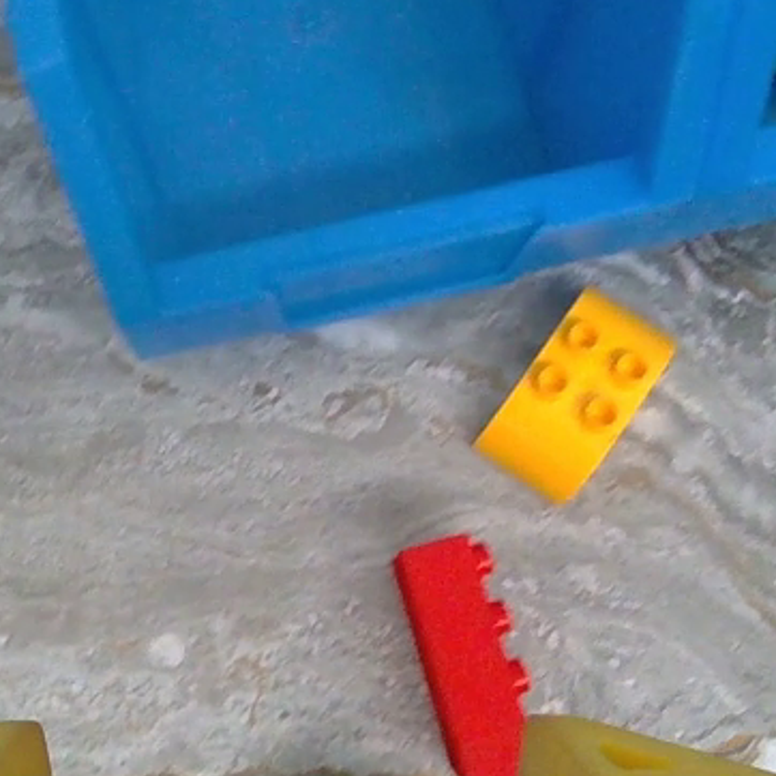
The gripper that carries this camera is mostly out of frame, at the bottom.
By how much should the gripper move forward to bring its tips level with the blue bin at [384, 275], in centimeters? Leave out the unit.
Answer:
15.4
The gripper must shift which way to line up with the blue bin at [384, 275], left or right?
Answer:
right
